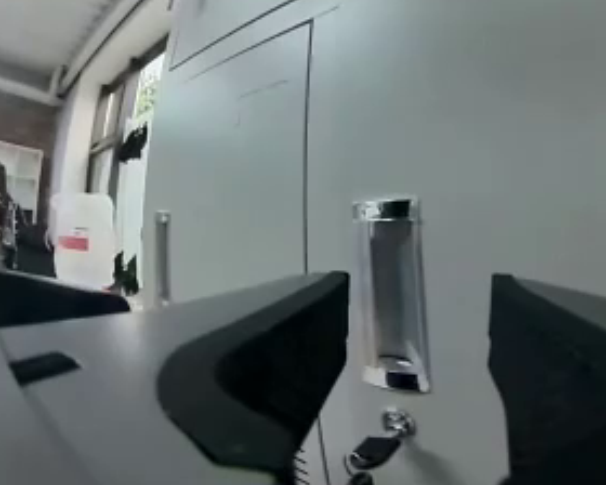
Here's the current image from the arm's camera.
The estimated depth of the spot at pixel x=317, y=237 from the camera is 0.23 metres.
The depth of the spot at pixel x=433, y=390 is 0.17 metres.
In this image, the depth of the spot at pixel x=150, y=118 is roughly 2.44 metres.
